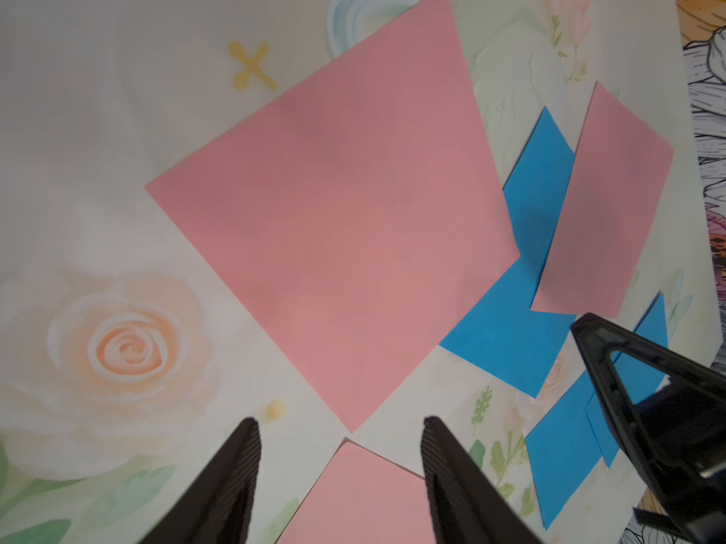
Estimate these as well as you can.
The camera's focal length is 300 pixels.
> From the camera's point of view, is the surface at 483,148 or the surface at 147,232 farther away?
The surface at 483,148
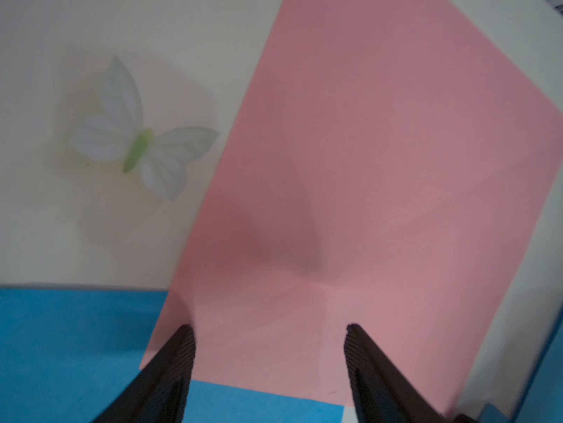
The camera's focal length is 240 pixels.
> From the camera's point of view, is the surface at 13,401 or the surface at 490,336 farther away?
The surface at 490,336
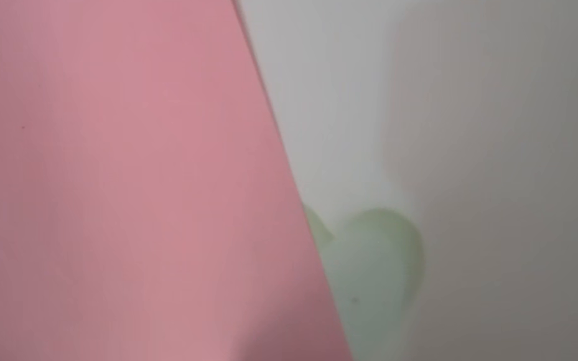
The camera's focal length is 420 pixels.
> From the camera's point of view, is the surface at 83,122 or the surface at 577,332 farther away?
The surface at 83,122
